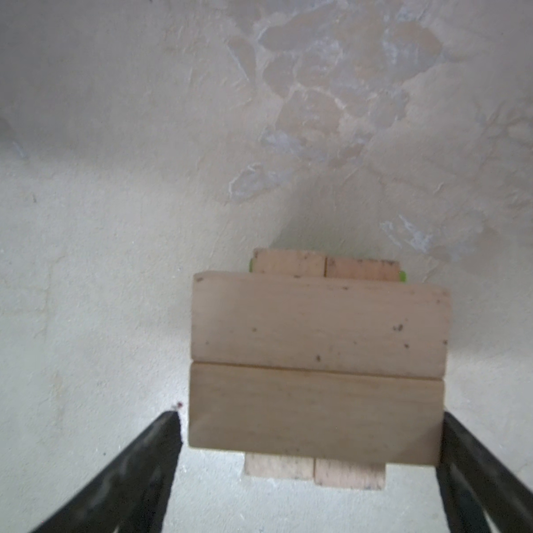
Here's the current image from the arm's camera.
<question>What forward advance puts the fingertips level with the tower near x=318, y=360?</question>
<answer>About 5 mm</answer>
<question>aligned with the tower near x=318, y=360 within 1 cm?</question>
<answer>No</answer>
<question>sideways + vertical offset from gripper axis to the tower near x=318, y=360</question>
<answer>5 mm right and 24 mm up</answer>
